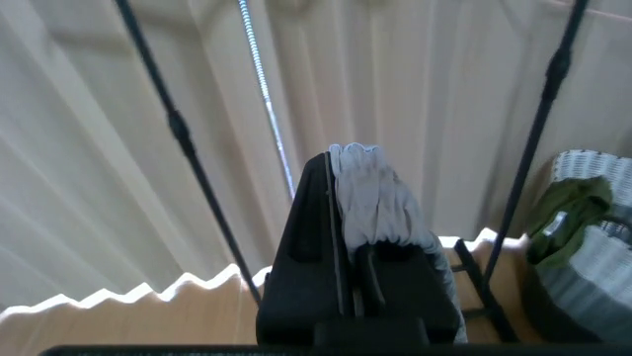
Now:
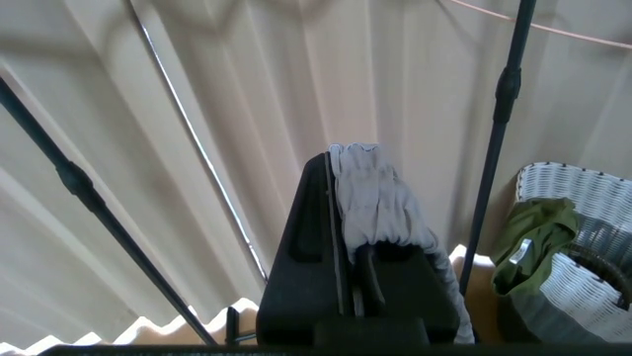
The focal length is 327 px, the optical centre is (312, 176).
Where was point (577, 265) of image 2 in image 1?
[609, 235]
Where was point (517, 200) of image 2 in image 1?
[553, 180]
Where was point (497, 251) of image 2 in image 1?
[531, 224]
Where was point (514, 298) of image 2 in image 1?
[543, 270]
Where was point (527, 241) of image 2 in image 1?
[562, 214]
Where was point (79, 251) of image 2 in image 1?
[147, 205]
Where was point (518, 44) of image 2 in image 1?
[572, 27]
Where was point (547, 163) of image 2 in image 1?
[583, 151]
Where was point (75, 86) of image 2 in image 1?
[175, 52]
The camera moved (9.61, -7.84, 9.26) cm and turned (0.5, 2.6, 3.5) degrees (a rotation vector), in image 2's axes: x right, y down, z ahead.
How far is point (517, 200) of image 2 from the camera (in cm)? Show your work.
Match in image 1: (553, 180)
Lens distortion: small
With the camera's turn undone = (553, 180) rotated by (-0.5, -2.6, -3.5) degrees = (531, 169)
Parallax in y = 169 − 200 = -31 px
Pixels from centre = 169 − 176 = -7 px
Depth = (focal length × move down − pixels from centre × move ahead) ÷ parallax = (327 × (-7.84) − (-7) × 9.26) ÷ (-31) = (-2563.68 − (-64.82)) ÷ (-31) = -2498.86 ÷ (-31) = 80.6 cm
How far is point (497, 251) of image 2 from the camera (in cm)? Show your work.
Match in image 1: (531, 224)
Lens distortion: small
With the camera's turn undone = (531, 224) rotated by (-0.5, -2.6, -3.5) degrees = (513, 213)
Parallax in y = 213 − 251 = -38 px
Pixels from centre = 213 − 176 = 37 px
Depth = (focal length × move down − pixels from centre × move ahead) ÷ parallax = (327 × (-7.84) − 37 × 9.26) ÷ (-38) = (-2563.68 − 342.62) ÷ (-38) = -2906.3 ÷ (-38) = 76.5 cm
